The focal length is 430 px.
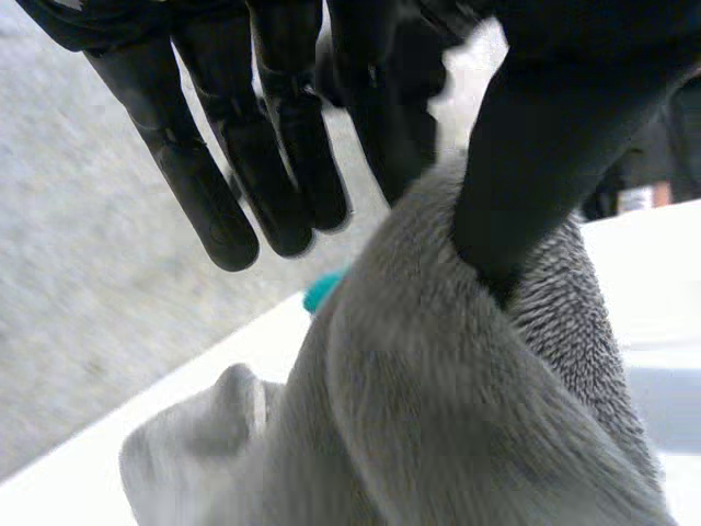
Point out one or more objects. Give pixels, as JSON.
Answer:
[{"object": "towel", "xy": [438, 416]}]

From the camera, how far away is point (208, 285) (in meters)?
0.79

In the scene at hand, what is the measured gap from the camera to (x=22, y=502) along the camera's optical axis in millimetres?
441

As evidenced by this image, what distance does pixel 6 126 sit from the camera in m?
0.60

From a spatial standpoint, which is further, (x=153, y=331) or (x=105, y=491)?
(x=153, y=331)

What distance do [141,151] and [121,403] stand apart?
414 millimetres

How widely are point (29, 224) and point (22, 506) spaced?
0.37 metres

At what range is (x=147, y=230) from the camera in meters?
0.72

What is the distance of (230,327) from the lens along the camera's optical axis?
803mm

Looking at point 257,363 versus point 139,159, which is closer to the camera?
point 257,363

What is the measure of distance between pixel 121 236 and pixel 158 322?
0.15m

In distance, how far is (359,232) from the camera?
3.651 ft

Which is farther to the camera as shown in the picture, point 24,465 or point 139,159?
point 139,159

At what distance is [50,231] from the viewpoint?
0.62 meters

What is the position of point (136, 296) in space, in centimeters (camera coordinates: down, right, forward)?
(4.8, -34.6, 68.9)

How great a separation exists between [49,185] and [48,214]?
43 millimetres

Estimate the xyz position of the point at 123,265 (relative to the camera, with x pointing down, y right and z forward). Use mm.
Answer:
(-1, -363, 681)

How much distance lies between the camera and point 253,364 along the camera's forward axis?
56.5cm
